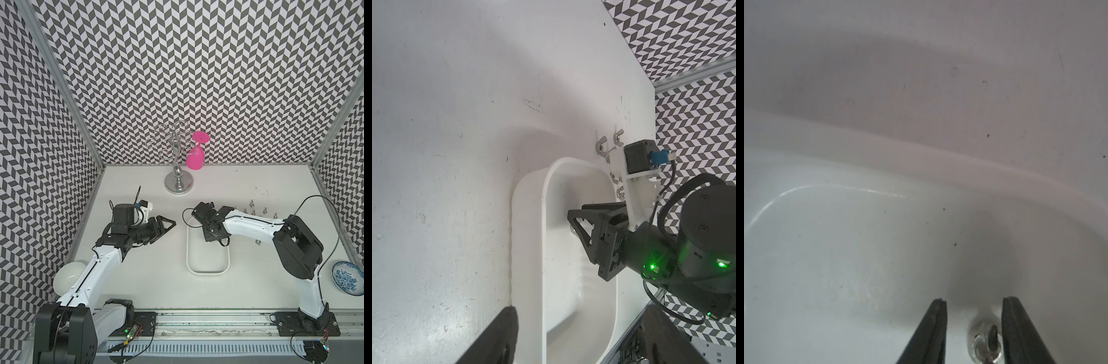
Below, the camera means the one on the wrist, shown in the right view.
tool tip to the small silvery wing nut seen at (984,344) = 26mm
